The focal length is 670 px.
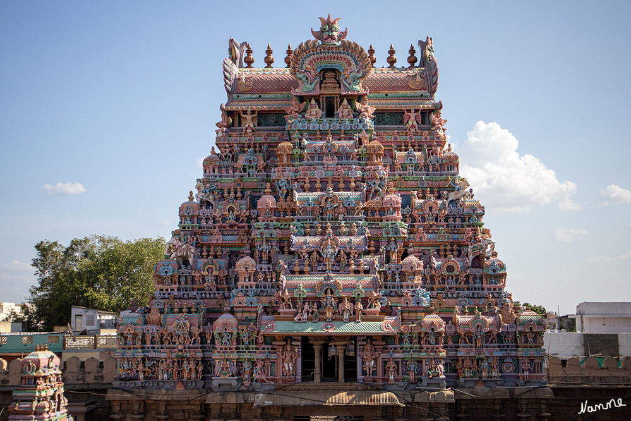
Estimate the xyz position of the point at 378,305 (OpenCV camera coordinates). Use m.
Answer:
(2.23, 3.37, 23.77)

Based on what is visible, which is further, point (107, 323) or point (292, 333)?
point (107, 323)

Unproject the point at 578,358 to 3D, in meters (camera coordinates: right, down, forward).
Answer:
(11.47, 6.44, 29.05)

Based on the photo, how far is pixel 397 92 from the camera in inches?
1275

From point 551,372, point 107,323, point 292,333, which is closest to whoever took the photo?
point 292,333

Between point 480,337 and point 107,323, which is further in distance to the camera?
point 107,323

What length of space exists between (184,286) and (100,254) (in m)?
29.9

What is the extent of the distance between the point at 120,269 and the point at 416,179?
30.2 m

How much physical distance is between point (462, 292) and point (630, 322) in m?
27.3

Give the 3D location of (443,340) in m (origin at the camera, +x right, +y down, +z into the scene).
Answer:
(4.84, 4.90, 25.12)

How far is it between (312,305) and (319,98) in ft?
35.1

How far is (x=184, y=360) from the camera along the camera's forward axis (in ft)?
82.1

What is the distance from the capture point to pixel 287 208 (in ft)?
89.6

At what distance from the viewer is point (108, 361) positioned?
93.6 feet

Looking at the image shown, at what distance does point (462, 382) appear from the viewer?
24.9m

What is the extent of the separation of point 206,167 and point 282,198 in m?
4.53

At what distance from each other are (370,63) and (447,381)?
47.5 ft

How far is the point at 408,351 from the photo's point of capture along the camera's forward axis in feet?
79.0

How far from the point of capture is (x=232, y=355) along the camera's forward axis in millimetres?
24219

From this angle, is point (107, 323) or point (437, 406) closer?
point (437, 406)

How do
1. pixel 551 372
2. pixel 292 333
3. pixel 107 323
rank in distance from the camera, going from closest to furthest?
1. pixel 292 333
2. pixel 551 372
3. pixel 107 323

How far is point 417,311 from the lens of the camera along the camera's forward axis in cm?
2480

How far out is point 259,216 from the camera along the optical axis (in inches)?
1080
